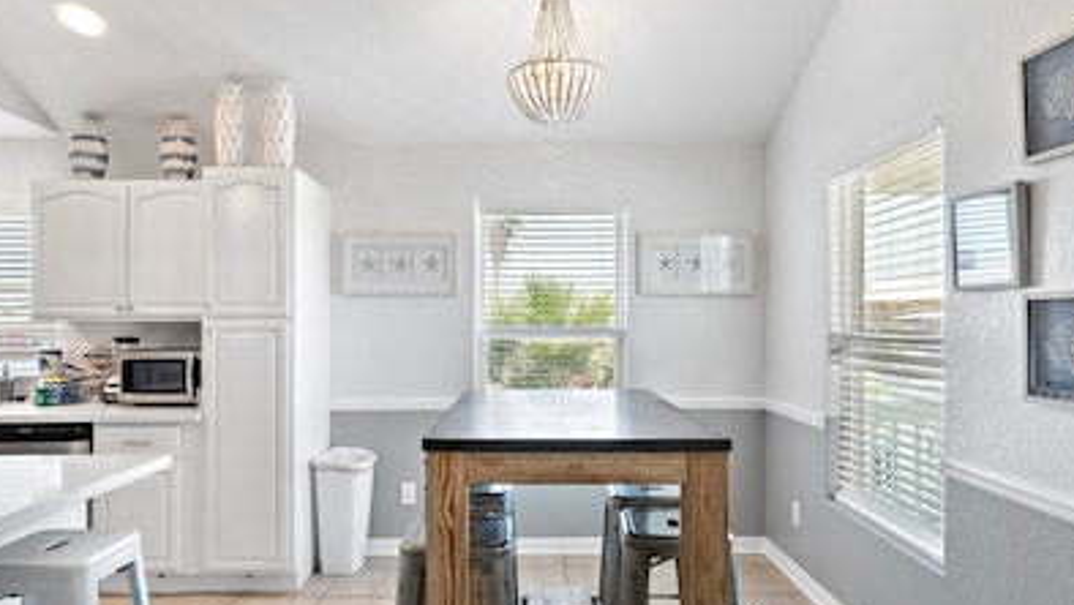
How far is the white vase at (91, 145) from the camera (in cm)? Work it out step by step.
Opposite edges: (87, 112), (87, 179)
Real size ≈ 33.5 cm
Size in pixels = 179 - 112 = 67 px
Focal length ≈ 820 px
Depth = focal length · real size / size in pixels = 820 · 33.5 / 67 = 410.0 cm
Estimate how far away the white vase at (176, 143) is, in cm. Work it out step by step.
Opposite edges: (178, 116), (178, 179)
Real size ≈ 31.3 cm
Size in pixels = 179 - 116 = 63 px
Depth = focal length · real size / size in pixels = 820 · 31.3 / 63 = 407.4 cm
